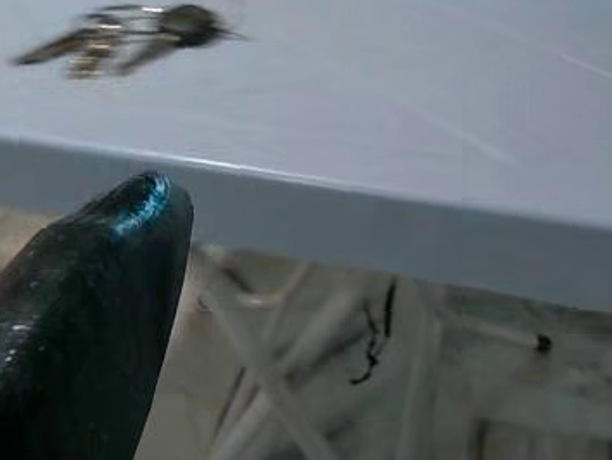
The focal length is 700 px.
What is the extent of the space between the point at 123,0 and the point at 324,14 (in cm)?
12.0

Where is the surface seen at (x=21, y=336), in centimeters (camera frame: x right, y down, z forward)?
(-2.5, 0.9, 6.5)

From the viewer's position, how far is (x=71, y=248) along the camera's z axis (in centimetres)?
7.5

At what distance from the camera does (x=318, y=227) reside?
0.921 ft

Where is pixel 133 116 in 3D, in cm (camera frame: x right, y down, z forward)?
(-7.2, -4.8, 29.7)

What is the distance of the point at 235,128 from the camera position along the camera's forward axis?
0.29 m

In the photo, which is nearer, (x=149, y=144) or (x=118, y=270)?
(x=118, y=270)

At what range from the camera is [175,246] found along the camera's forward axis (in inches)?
3.77

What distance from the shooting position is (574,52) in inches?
14.07

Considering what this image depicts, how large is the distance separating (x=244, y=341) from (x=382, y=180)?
0.38m

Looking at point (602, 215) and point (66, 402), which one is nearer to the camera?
point (66, 402)

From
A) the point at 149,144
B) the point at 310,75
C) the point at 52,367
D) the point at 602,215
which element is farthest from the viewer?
the point at 310,75

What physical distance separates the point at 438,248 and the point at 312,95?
0.307 ft

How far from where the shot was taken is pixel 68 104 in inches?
12.01

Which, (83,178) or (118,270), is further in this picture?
(83,178)

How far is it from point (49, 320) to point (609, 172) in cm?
24.0

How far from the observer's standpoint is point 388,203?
0.26 meters

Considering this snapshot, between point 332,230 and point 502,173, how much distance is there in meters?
0.07

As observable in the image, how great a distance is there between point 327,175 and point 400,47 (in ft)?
0.42

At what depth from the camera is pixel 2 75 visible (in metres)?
0.33

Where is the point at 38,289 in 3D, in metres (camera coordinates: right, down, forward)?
(-0.025, 0.006, 0.069)

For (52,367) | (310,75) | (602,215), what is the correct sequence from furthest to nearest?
1. (310,75)
2. (602,215)
3. (52,367)

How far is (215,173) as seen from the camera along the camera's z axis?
10.92 inches
